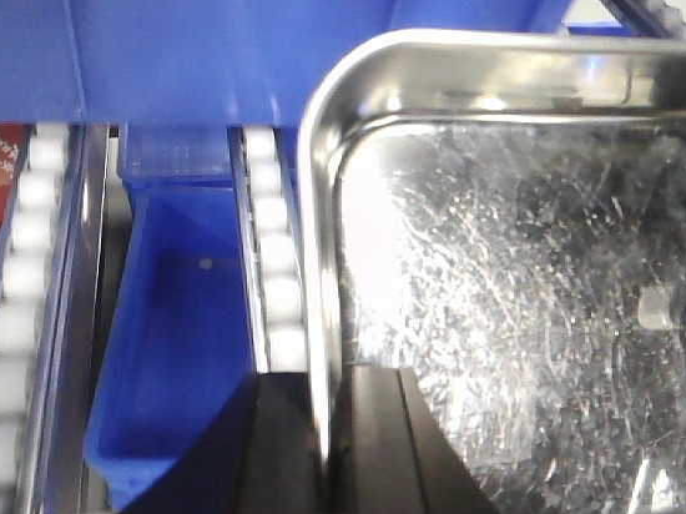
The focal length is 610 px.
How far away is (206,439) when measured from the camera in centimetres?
9.0

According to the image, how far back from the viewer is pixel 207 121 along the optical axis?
396mm

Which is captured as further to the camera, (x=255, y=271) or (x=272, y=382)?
(x=255, y=271)

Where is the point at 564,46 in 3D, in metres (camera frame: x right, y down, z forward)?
(0.059, -0.056, 0.165)

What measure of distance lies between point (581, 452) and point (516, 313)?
0.123 feet

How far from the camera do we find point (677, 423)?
174 mm

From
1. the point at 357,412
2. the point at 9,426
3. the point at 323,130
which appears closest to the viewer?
the point at 357,412

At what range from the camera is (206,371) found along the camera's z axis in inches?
35.41

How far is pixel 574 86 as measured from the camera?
17.9 centimetres

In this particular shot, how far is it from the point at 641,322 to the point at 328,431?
114mm

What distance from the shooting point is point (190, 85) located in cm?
37.1

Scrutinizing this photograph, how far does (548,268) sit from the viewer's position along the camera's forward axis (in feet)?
0.536

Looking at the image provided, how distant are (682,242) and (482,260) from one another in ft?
0.228

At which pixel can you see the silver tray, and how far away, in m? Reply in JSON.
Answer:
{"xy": [531, 283], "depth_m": 0.161}

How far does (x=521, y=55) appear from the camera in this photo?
165 mm

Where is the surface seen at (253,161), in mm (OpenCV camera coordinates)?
(-61, -66, 420)

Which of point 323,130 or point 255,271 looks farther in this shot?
point 255,271

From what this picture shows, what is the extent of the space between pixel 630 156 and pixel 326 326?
107 millimetres
